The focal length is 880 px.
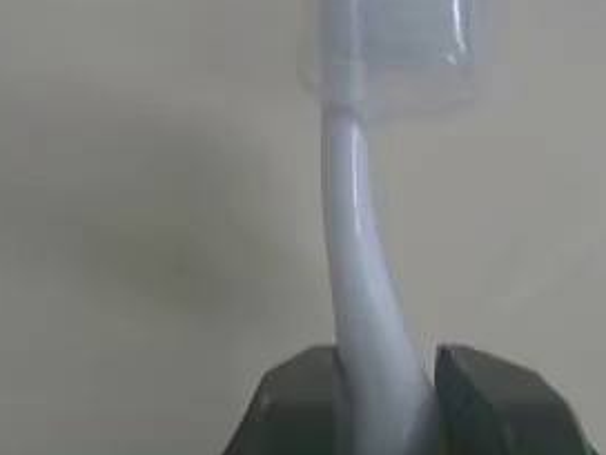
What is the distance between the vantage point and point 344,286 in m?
0.093

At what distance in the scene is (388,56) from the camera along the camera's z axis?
0.104 metres

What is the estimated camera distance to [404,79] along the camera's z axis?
0.344 ft

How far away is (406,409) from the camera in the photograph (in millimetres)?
82

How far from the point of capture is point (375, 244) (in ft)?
0.322

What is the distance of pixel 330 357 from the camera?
8.3 centimetres

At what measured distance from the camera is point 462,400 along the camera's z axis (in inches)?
3.05
